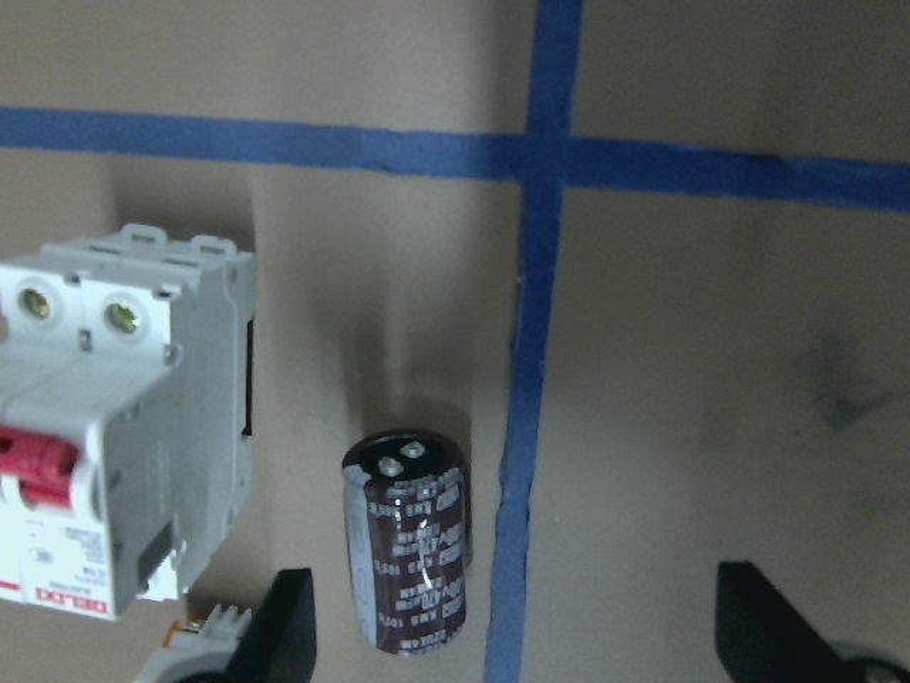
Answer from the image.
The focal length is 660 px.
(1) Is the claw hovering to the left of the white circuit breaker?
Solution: No.
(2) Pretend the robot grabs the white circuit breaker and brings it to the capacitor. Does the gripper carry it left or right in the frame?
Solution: Right.
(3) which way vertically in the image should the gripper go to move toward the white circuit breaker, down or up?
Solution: Up.
